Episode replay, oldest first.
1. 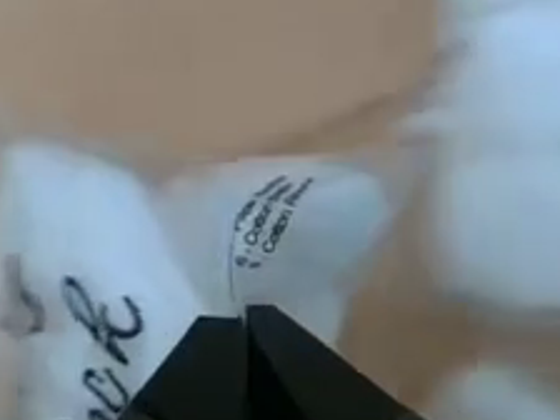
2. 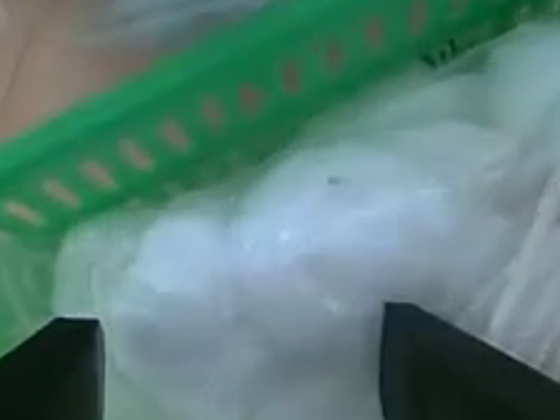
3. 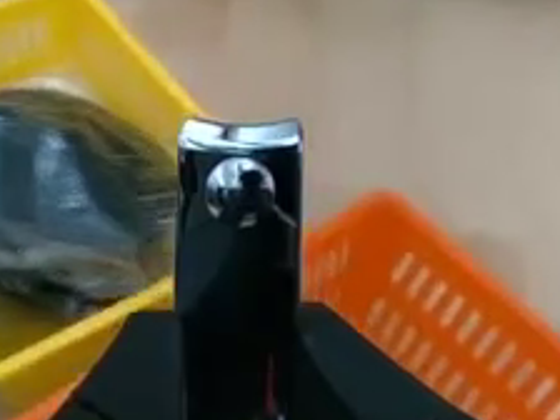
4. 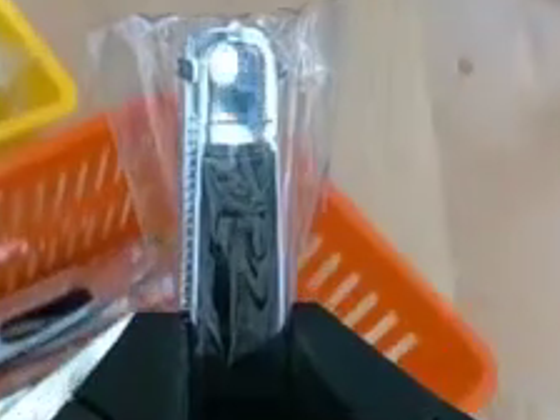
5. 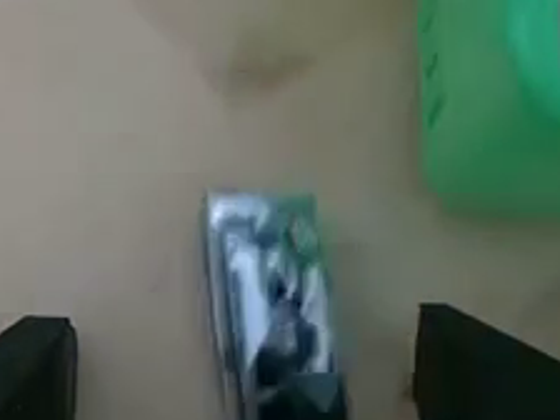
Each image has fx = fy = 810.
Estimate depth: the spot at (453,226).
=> 11.8 centimeters
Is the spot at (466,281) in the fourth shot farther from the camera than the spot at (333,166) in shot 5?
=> yes
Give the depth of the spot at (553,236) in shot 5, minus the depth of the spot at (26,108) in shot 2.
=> -5.6 centimeters
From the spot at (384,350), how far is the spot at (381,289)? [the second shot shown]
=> 0.9 centimeters
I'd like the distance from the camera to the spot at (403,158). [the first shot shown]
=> 18.2 centimeters
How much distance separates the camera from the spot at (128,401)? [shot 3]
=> 7.5 centimeters
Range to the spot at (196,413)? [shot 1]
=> 7.3 centimeters
